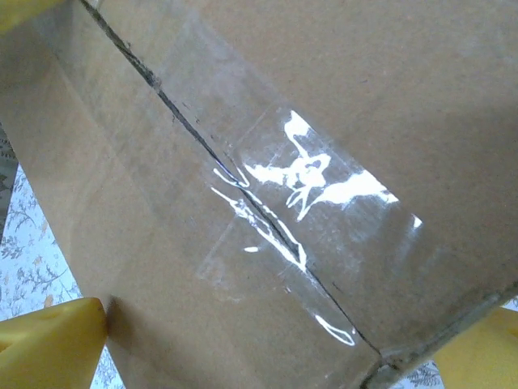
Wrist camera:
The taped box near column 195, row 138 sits 2 inches from the gripper's fingertips.
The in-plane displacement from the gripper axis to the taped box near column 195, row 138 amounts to 1 inch left and 2 inches up.
